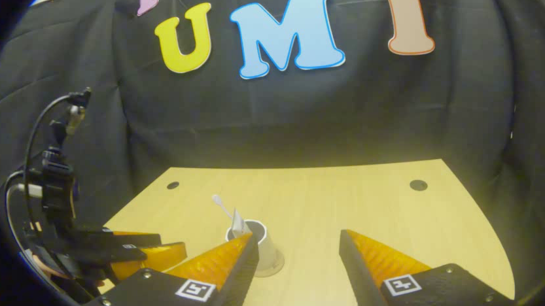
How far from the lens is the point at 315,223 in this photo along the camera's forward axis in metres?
0.467

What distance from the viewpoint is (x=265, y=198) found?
0.599 metres

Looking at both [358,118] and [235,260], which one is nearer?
[235,260]

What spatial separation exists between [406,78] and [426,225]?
0.449m

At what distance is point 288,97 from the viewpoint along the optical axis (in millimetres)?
638

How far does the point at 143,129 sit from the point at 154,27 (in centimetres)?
59.8

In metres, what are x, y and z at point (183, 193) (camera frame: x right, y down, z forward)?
(-0.318, 0.165, 0.688)

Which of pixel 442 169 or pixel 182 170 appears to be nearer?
pixel 442 169

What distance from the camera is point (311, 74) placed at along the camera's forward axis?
0.573m

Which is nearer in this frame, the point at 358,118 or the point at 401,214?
the point at 401,214

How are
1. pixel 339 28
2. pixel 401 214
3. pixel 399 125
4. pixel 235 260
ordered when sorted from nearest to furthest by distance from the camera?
pixel 235 260 < pixel 401 214 < pixel 339 28 < pixel 399 125

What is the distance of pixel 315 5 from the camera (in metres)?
0.461

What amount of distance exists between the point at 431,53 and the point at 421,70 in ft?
0.236

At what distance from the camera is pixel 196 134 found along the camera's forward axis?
33.76 inches

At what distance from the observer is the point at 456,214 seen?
331 mm

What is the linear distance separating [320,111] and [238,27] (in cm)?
44.0

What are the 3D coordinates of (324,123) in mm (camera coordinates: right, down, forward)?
(161, -103, 637)

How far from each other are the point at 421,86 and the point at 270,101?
47.9 cm

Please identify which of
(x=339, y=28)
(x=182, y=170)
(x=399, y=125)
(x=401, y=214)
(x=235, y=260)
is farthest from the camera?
(x=182, y=170)

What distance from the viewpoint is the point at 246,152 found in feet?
2.636

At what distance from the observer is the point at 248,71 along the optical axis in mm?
657

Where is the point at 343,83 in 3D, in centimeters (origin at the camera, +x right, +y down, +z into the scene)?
(20.3, -22.8, 55.1)

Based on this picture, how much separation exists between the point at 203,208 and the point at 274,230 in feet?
0.795
